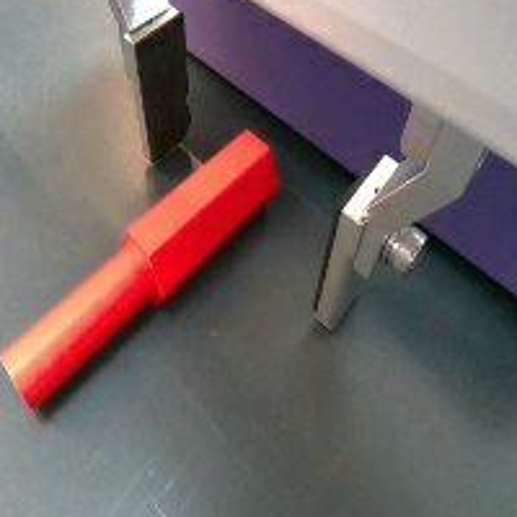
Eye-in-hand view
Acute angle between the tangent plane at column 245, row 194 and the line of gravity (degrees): 26°
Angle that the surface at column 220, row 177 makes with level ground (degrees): 1°
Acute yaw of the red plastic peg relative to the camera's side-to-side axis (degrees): 46°
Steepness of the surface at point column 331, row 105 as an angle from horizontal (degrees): 89°
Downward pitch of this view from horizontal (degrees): 48°
